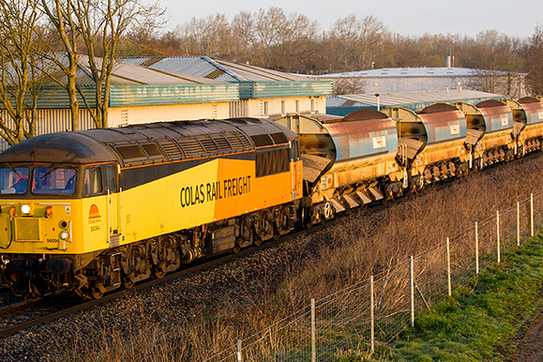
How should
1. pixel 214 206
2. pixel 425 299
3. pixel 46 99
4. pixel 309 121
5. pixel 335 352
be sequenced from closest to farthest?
pixel 335 352
pixel 425 299
pixel 214 206
pixel 309 121
pixel 46 99

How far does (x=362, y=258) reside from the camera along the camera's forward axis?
60.8 feet

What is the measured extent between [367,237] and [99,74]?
45.1ft

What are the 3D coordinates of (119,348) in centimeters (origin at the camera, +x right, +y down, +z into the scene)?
(-230, 254, 1214)

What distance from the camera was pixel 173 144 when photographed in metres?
18.7

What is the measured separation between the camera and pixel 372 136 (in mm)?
28525

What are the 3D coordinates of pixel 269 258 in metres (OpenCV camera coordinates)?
(-0.05, 2.05, 21.23)

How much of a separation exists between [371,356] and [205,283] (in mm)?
6542

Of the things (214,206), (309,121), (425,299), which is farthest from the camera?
(309,121)

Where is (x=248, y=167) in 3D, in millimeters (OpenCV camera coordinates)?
(-616, -372, 21962)

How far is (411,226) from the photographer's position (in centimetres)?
2229

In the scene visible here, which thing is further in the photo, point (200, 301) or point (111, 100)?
point (111, 100)

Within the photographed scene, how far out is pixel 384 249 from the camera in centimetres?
1942

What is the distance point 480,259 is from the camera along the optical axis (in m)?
20.4

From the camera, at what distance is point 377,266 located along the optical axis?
1780cm

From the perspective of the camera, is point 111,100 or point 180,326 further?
point 111,100

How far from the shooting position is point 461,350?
13224 millimetres

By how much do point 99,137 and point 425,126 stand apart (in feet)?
62.9

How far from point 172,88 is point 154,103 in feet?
4.86

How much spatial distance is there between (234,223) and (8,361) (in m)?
9.59

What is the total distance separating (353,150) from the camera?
89.2 ft

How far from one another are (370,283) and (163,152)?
705 centimetres

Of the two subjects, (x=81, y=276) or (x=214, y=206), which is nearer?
(x=81, y=276)
